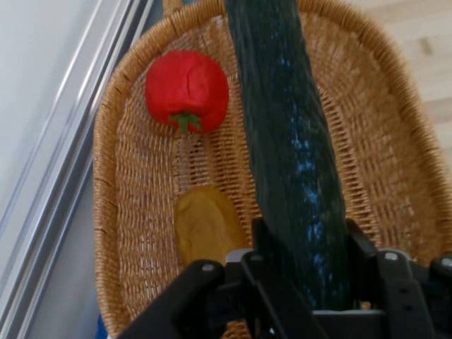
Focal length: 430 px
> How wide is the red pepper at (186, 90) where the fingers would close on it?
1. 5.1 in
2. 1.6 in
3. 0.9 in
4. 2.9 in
4. 2.9 in
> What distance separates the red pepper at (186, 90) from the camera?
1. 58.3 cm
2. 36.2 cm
2. 36.2 cm
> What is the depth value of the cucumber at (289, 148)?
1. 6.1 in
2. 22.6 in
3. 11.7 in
1. 6.1 in
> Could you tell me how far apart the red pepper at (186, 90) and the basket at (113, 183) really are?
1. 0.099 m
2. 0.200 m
1. 0.099 m
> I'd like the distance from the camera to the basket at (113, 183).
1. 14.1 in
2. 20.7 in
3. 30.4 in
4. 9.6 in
1. 14.1 in
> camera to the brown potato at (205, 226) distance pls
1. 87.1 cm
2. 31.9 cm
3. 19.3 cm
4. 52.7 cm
2. 31.9 cm
